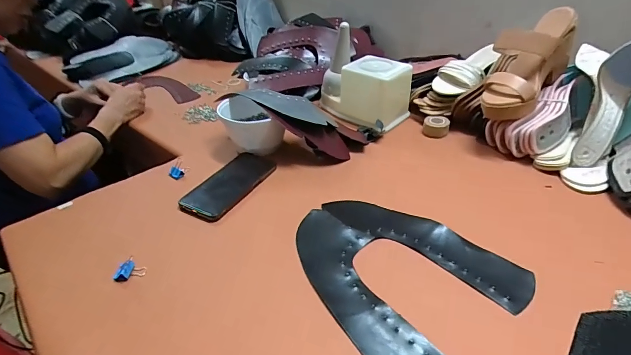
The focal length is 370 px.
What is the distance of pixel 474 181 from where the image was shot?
0.613 m

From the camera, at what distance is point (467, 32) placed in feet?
3.150

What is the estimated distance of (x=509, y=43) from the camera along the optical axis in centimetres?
65.1

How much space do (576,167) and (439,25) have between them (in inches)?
22.77

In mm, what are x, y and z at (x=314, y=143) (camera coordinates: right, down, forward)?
(-1, -60, 639)

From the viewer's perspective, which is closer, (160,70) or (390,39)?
(390,39)

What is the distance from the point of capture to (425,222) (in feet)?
1.704

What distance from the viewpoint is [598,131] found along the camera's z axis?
23.03 inches

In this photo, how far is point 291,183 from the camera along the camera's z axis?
61.7cm

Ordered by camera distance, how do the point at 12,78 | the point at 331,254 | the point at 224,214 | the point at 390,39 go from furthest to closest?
the point at 390,39
the point at 12,78
the point at 224,214
the point at 331,254

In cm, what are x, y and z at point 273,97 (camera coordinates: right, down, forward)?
(-7.7, -14.4, 66.1)

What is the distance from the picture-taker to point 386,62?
0.747m

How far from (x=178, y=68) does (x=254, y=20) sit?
31.7cm

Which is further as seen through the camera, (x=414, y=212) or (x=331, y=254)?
(x=414, y=212)

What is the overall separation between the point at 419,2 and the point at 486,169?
0.628 meters

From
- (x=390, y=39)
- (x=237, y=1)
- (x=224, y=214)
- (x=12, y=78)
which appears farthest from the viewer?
(x=237, y=1)

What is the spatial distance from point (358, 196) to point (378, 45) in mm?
679

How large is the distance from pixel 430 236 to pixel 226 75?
894 mm

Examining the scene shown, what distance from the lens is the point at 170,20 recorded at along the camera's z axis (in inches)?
51.18

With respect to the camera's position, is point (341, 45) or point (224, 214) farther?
point (341, 45)

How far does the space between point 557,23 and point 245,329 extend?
0.733m

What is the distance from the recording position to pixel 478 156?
66.3 centimetres

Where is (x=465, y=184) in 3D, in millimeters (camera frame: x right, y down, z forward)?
(251, 12, 610)
